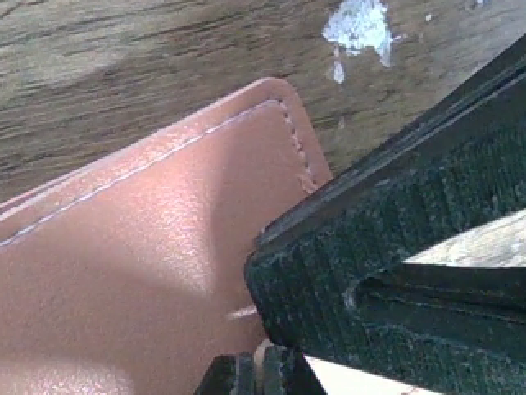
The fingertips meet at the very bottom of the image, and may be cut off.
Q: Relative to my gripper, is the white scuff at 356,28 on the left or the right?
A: Confirmed: right.
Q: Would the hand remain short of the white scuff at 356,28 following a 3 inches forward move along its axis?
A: no
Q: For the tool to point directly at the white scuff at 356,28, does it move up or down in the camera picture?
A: Camera frame says up.
